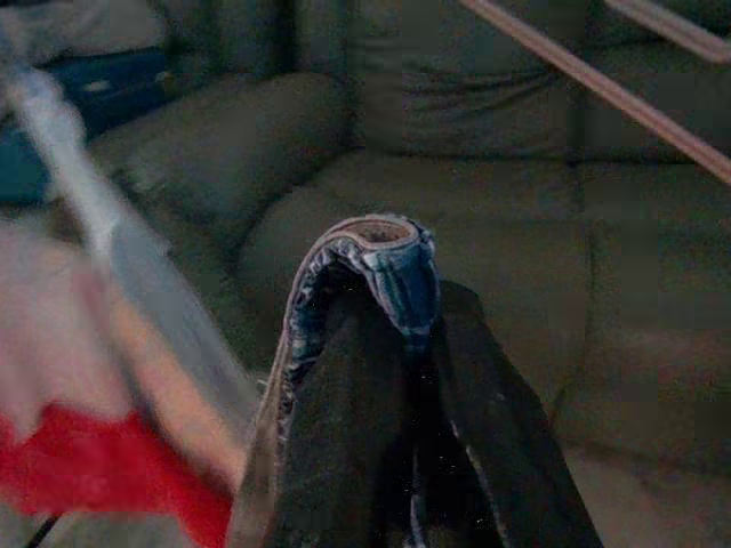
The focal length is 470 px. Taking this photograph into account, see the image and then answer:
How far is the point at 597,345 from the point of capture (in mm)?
650

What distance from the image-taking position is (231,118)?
0.860 meters

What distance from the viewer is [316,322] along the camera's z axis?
3.35 inches

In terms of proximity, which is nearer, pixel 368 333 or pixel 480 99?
pixel 368 333

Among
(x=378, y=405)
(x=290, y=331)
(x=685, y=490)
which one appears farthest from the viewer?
(x=685, y=490)

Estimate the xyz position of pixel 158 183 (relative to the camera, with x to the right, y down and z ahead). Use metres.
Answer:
(-0.354, -0.153, 0.787)

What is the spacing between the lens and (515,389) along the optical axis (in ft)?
0.208

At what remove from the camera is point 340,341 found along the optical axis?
0.068m

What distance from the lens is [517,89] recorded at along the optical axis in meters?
0.978

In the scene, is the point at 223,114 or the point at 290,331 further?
the point at 223,114

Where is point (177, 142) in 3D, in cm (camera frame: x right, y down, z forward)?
(-32.6, -22.7, 79.9)

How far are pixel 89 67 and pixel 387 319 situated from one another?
1.130 meters

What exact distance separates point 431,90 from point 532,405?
3.363 feet

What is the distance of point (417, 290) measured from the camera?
69mm

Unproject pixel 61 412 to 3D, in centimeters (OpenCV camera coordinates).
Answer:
(-29.7, 13.6, 44.9)

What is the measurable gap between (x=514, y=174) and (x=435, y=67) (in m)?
0.283

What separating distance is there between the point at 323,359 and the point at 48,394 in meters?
0.477

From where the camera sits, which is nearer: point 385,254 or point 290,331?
point 385,254

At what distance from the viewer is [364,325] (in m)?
0.071

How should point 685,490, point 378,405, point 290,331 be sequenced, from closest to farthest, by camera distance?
point 378,405 < point 290,331 < point 685,490

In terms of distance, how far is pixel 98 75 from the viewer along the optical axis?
0.967 meters
